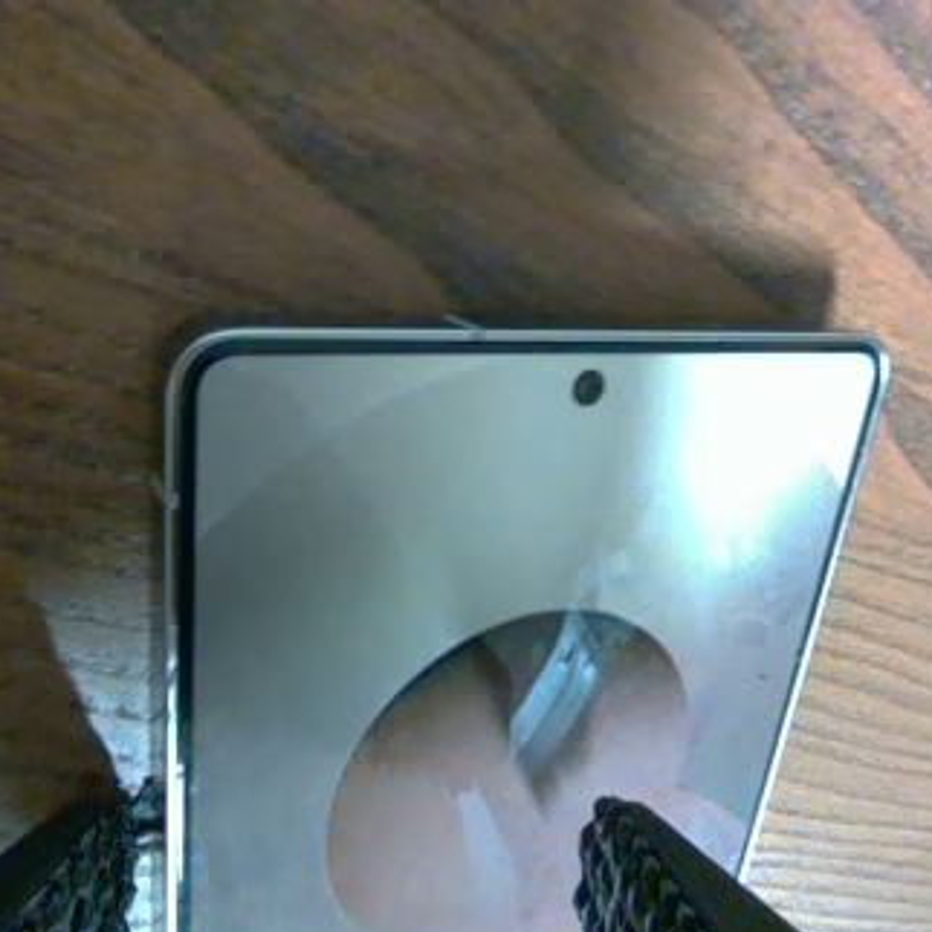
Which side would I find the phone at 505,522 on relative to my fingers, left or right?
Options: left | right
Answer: right
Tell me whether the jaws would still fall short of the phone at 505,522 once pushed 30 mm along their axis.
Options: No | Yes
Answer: No
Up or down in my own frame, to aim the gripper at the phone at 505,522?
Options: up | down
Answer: up
